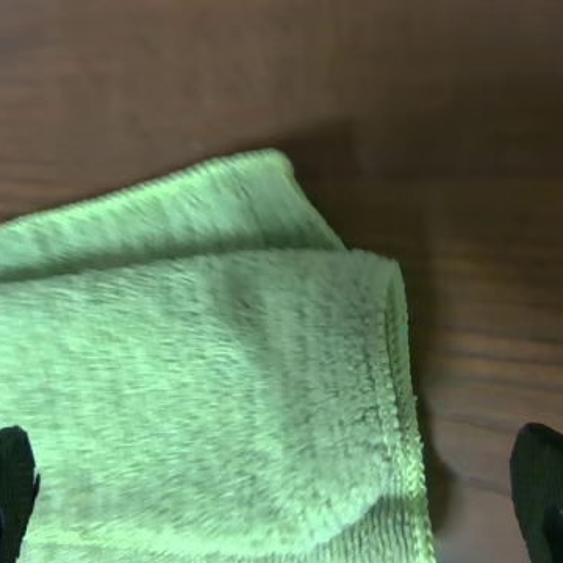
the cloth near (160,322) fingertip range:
6 cm
